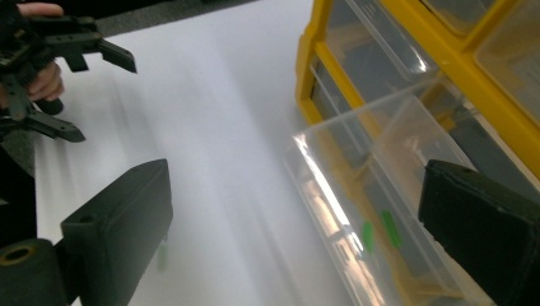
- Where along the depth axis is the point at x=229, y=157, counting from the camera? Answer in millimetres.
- 348 millimetres
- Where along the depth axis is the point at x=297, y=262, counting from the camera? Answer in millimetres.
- 296 millimetres
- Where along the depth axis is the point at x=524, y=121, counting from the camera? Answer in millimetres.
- 122 millimetres
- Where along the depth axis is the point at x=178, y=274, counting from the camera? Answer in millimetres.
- 290 millimetres
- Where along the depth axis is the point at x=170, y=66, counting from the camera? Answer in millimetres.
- 409 millimetres
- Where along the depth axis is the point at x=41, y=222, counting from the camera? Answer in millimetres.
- 309 millimetres
